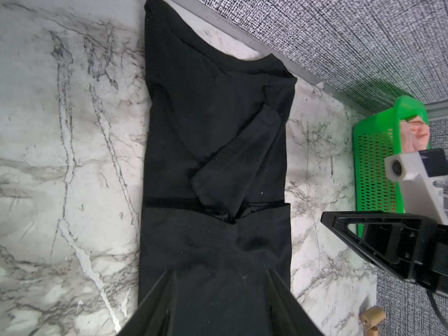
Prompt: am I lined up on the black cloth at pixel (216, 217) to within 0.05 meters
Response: Nope.

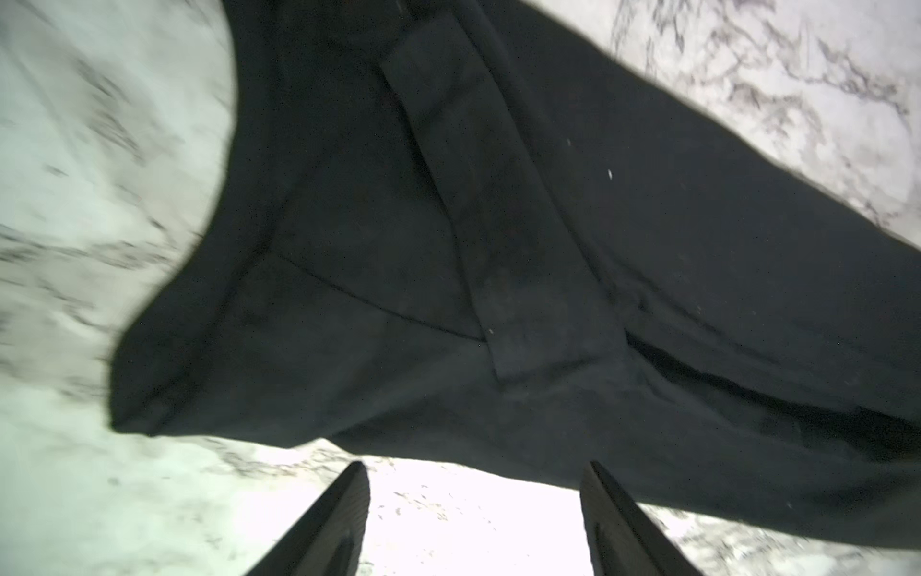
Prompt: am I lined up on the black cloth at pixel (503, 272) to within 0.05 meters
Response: Yep.

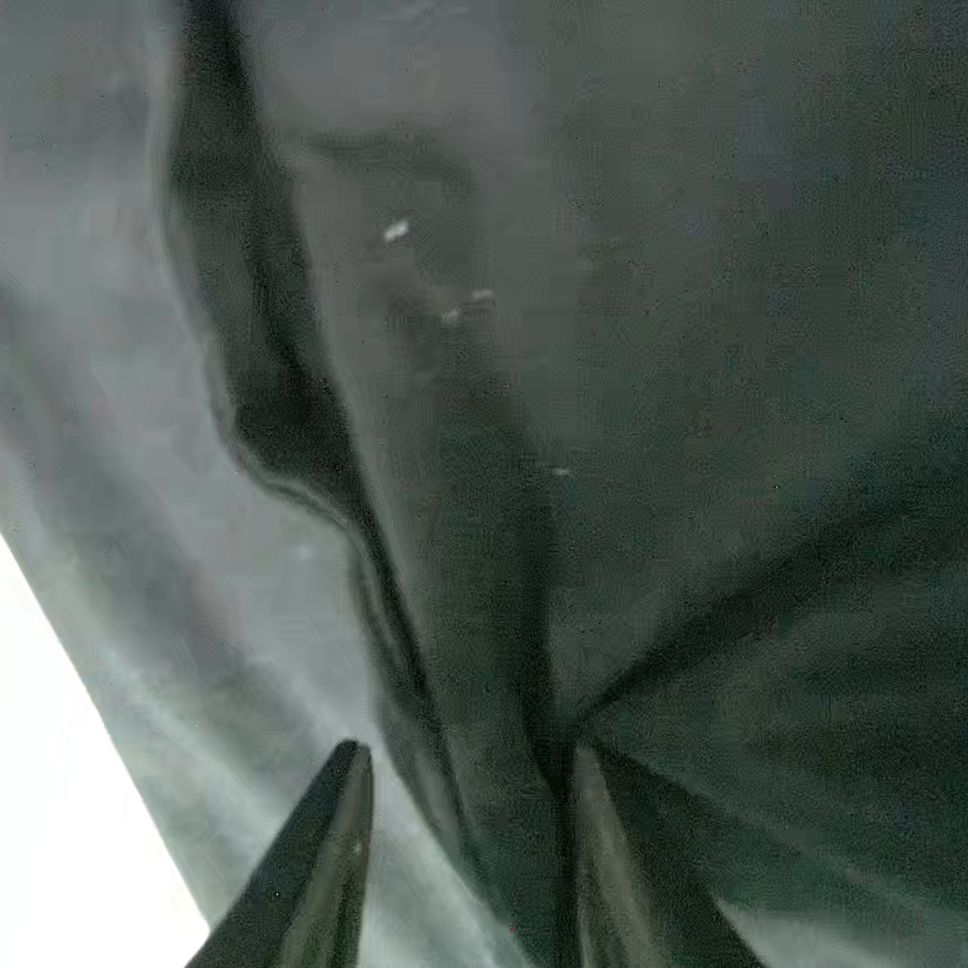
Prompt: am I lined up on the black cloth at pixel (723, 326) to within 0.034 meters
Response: Nope.

